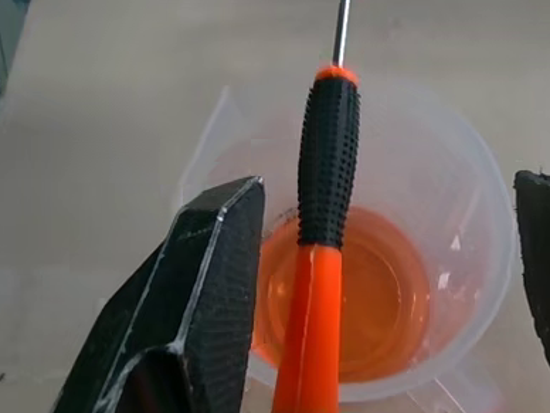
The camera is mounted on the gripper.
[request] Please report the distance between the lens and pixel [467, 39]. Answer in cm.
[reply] 23.6 cm.
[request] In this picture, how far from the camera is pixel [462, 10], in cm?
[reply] 24.2 cm.
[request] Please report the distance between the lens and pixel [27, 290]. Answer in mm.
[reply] 217 mm.
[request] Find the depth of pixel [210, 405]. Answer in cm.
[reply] 7.1 cm.
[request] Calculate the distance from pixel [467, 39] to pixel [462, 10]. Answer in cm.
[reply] 1.6 cm.
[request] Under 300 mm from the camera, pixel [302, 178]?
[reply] Yes.
